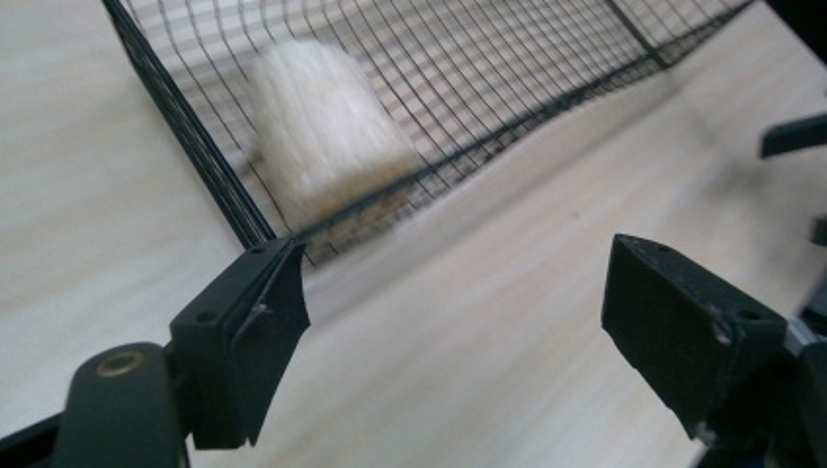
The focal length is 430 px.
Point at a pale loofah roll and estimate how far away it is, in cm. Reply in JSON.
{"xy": [334, 145], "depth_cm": 17.6}
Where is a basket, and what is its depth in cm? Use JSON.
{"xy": [480, 67], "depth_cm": 29.6}
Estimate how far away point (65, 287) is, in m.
0.180
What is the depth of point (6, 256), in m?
0.178
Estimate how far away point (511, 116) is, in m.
0.289
